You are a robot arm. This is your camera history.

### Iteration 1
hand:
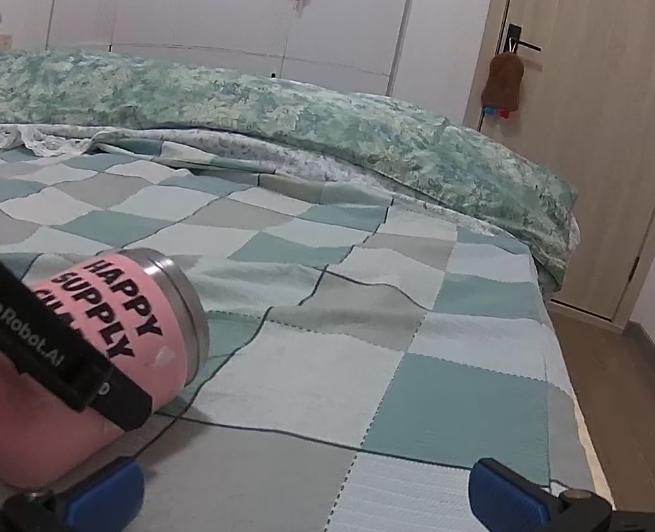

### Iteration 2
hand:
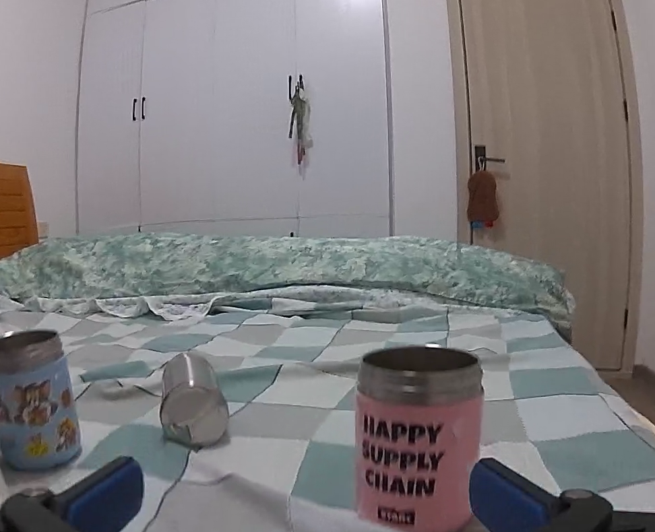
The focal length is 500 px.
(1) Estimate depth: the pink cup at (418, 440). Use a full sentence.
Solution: The estimated depth of the pink cup at (418, 440) from the camera is 27.3 cm.
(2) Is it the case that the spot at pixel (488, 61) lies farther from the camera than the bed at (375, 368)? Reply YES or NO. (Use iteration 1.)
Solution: YES
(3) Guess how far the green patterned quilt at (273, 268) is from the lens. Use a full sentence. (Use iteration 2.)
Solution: The camera's distance to the green patterned quilt at (273, 268) comes out to 119.8 cm.
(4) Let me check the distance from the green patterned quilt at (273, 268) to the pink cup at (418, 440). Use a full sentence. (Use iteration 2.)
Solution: The green patterned quilt at (273, 268) and the pink cup at (418, 440) are 94.7 cm apart.
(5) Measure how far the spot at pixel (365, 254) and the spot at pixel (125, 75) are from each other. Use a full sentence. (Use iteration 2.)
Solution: Measured in 3D, the distance from the spot at pixel (365, 254) to the spot at pixel (125, 75) is 210.5 cm.
